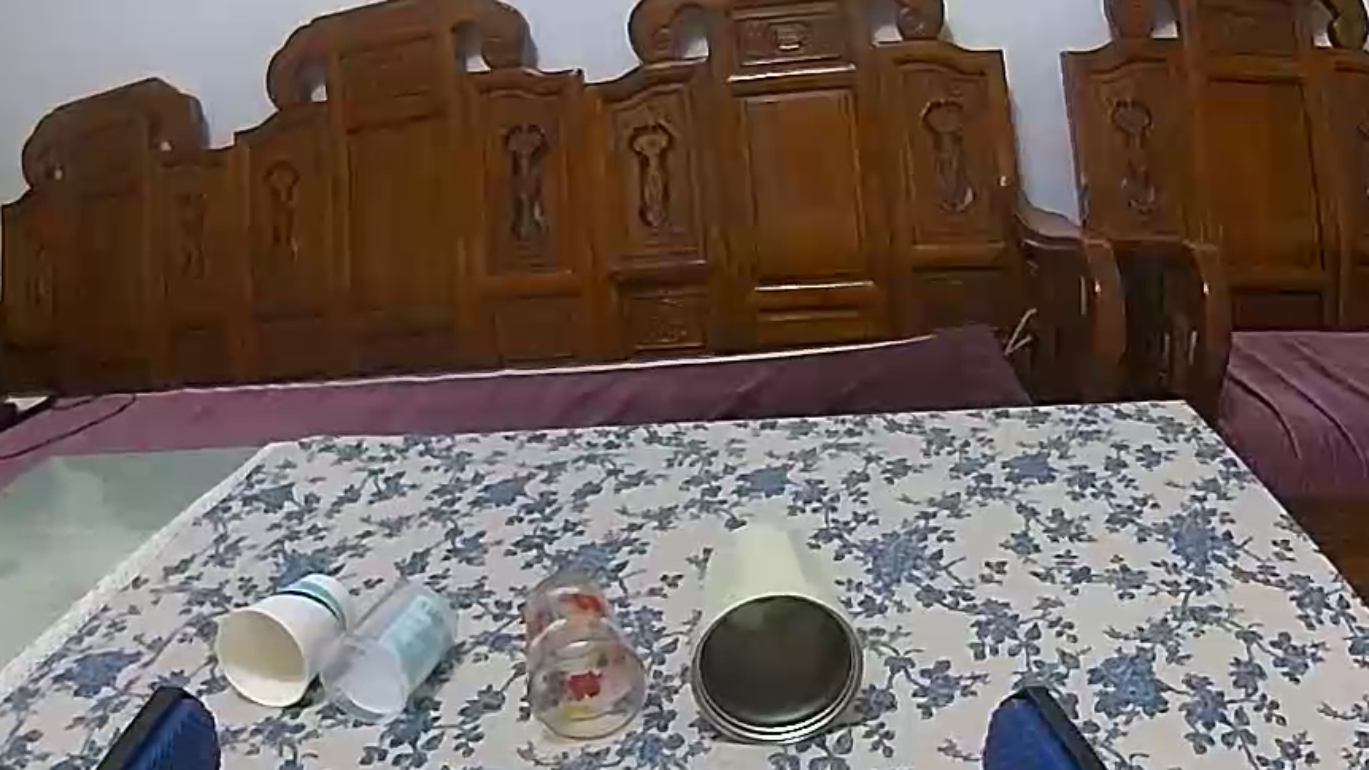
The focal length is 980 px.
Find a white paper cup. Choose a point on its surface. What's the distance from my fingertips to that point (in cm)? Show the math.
Where the fingertips would meet: at (608, 703), depth ≈ 12.9 cm
White paper cup: at (275, 648), depth ≈ 58.2 cm
Forward = object depth − fingertip depth = 58.2 − 12.9 = 45.3 cm
Right of the fingertips ≈ -20.5 cm
Down from the fingertips ≈ 9.9 cm
Straight-line distance = √(forward² + right² + down²) = √(45.3² + (-20.5)² + 9.9²) = 50.7 cm
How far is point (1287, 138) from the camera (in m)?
1.285
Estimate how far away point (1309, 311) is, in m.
1.308
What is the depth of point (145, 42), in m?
1.778
